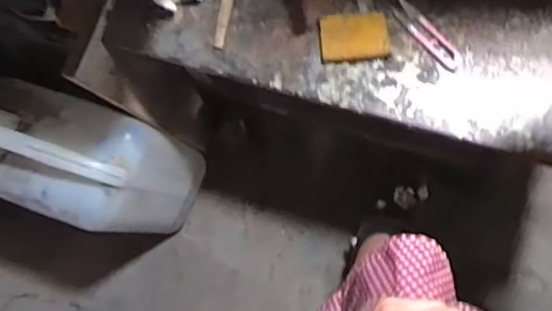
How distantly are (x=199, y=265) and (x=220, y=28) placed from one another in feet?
1.596

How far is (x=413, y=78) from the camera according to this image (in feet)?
1.739

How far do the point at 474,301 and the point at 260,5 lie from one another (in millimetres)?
617

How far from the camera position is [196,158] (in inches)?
34.39

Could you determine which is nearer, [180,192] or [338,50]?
[338,50]

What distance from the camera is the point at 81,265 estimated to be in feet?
3.422

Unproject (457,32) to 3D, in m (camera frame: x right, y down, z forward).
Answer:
(0.194, -0.131, 0.528)

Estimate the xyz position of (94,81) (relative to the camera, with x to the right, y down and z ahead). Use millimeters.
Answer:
(-202, -85, 620)

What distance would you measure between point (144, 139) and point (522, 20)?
0.487m

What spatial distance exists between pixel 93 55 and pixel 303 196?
0.444 m

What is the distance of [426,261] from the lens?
44.1 centimetres

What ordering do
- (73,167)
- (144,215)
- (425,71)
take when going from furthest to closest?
1. (144,215)
2. (73,167)
3. (425,71)

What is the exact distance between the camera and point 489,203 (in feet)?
2.811

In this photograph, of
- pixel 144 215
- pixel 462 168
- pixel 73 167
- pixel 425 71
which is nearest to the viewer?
pixel 425 71

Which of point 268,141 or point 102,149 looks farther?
point 268,141

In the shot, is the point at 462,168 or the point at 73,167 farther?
the point at 462,168

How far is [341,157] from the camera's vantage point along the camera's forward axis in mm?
890

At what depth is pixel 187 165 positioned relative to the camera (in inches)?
33.26

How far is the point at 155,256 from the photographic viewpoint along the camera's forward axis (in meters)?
0.931

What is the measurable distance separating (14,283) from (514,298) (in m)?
0.832

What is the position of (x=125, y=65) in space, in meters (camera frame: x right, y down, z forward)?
(-0.173, -0.106, 0.635)

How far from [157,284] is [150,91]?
1.259ft

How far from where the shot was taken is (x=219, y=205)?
0.931 m
